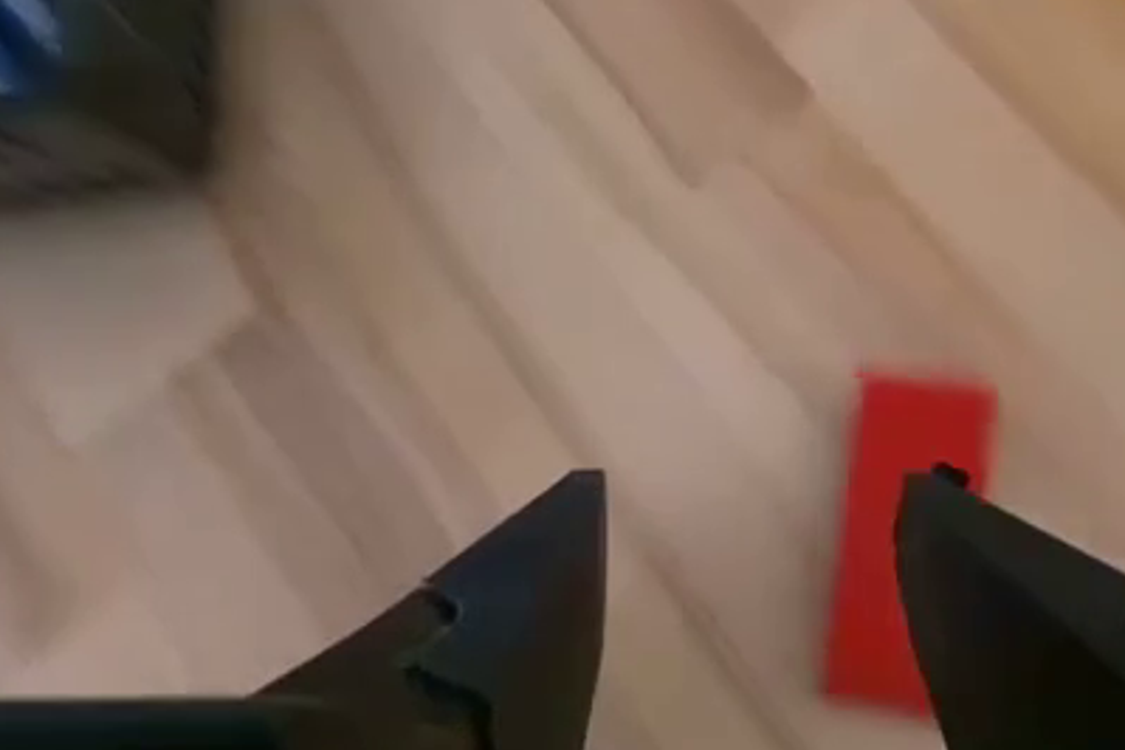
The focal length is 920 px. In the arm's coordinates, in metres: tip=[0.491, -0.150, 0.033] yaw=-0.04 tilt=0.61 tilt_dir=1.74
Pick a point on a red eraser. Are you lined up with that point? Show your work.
Red eraser: pixel (923, 418)
Going straight down, the gripper lands at: (774, 520)
Error right in the image ≈ 0.022 m
Error up in the image ≈ 0.015 m
Image right, in the arm's axes = (cos(yaw), sin(yaw)) = (cos(-0.04), sin(-0.04)) = (0.999, -0.040)
Image up, in the arm's axes = (-sin(yaw), cos(yaw)) = (0.040, 0.999)
Move = error right * image right + error up * image up = 0.022 * (0.999, -0.040) + 0.015 * (0.040, 0.999) = (0.023, 0.014) m
New position = tip + move = (0.491, -0.150) + (0.023, 0.014) = (0.514, -0.136) m
Length of the move = sqrt(0.023^2 + 0.014^2) = 0.027 m
Lined up (within 0.02 m)? 0.027 >= 0.02, so no
